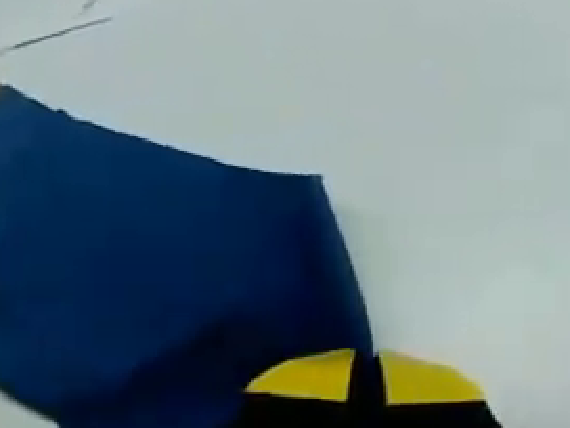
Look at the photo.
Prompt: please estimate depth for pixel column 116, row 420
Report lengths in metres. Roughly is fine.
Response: It's 0.14 metres away.

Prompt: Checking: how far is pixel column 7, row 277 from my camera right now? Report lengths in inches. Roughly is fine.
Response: About 7 inches from the camera.

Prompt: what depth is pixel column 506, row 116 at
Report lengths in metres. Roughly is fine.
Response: Close to 0.17 metres.

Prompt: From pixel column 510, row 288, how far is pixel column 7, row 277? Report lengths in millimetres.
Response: They're about 209 millimetres apart.

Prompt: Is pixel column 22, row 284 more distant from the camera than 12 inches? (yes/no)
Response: no

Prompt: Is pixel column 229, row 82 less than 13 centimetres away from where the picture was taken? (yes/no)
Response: no

